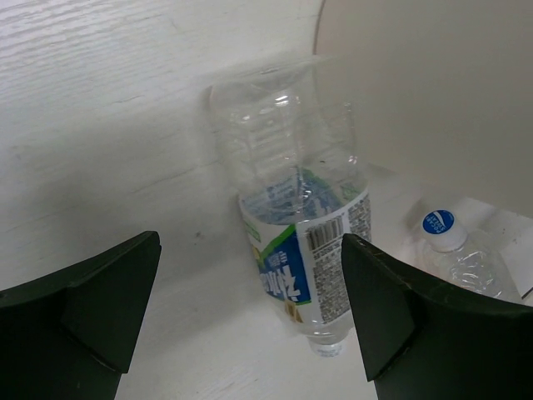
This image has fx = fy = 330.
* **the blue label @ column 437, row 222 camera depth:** 10.6 inches
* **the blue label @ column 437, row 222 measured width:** 1.0 inches
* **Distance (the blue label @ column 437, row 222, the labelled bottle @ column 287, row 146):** 5.9 inches
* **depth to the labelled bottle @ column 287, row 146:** 8.4 inches
